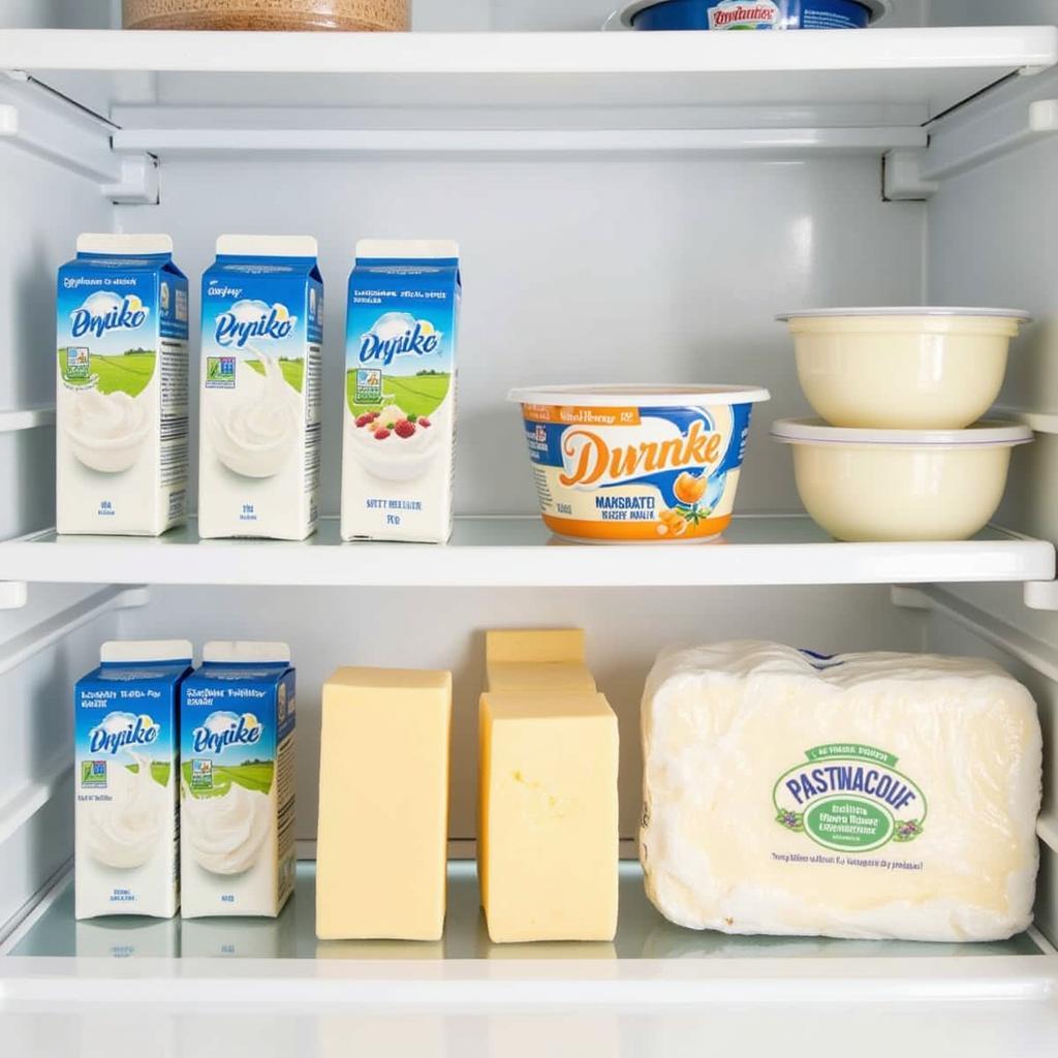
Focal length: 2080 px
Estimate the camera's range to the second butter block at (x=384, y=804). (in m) roughly 1.358 m
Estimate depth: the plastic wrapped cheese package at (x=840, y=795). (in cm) roughly 136.9 cm
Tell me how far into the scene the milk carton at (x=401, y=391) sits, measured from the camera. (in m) roughly 1.353 m
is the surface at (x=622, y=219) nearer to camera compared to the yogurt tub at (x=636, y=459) nope
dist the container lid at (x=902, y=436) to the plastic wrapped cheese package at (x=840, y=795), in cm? roughly 24.1 cm
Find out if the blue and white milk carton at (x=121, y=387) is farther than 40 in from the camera yep
